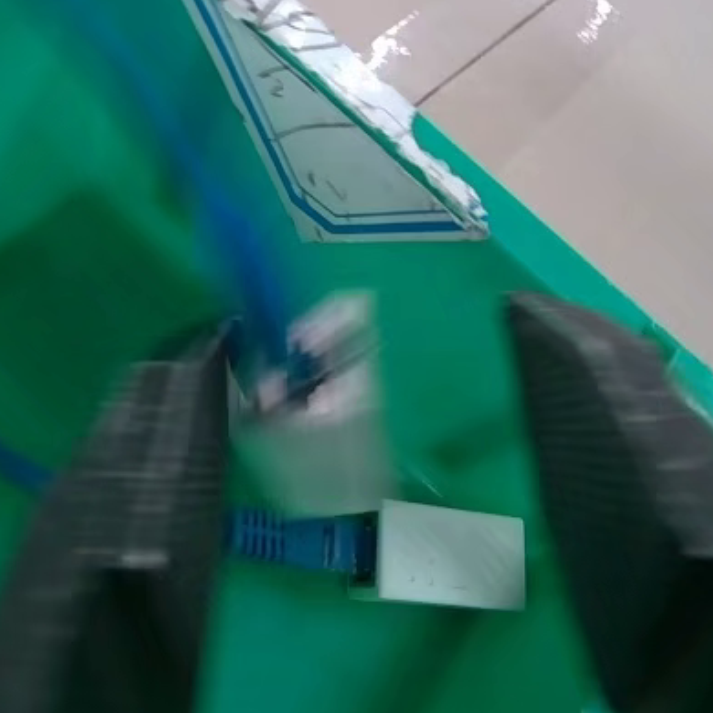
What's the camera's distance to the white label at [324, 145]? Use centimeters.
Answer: About 14.2 cm.
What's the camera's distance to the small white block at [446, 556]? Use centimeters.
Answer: About 15.8 cm.
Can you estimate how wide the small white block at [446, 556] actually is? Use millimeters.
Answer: About 20 mm.
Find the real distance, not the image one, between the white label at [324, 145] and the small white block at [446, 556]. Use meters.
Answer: About 0.092 m.
